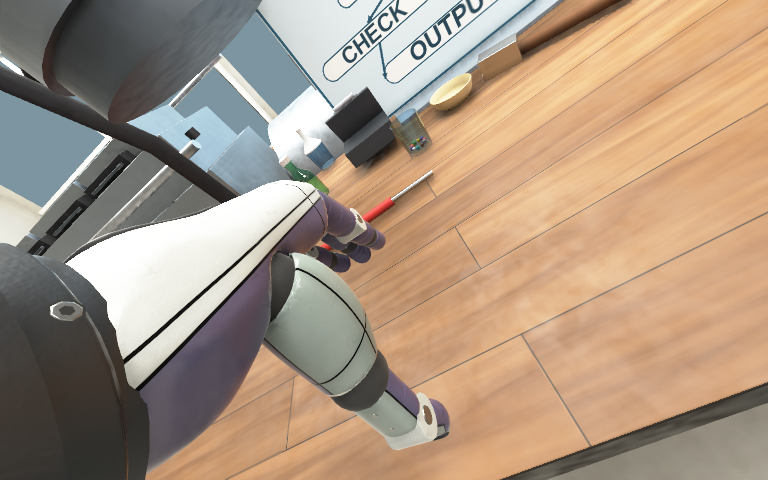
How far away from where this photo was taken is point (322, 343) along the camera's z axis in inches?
3.22

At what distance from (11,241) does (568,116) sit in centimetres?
474.1

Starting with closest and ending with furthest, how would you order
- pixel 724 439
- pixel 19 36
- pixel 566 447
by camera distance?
pixel 566 447 < pixel 19 36 < pixel 724 439

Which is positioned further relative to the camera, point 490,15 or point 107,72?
point 490,15

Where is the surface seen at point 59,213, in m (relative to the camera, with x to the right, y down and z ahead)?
(-1.670, -0.136, 1.480)

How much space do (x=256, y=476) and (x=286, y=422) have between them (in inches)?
2.65

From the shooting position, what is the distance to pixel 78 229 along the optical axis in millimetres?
1431

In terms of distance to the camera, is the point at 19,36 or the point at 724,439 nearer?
the point at 19,36

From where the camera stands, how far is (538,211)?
0.38m

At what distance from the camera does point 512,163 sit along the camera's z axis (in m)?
0.47

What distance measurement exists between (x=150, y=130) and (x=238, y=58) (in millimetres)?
1654

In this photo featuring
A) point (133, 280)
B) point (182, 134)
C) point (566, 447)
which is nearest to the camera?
point (133, 280)

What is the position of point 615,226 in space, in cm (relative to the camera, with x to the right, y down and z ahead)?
(24.5, -1.4, 30.4)

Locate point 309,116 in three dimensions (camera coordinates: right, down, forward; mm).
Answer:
(-360, -596, 1388)

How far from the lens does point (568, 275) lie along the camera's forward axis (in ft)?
0.99

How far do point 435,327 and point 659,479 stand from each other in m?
0.80

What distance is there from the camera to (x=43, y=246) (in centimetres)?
150.8

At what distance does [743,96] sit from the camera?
1.017ft

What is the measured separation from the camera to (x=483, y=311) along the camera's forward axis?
1.094ft

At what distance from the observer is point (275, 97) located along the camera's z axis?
2.81m

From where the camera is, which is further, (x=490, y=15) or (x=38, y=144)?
(x=38, y=144)

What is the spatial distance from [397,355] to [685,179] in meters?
0.36

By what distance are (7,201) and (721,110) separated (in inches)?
203.28
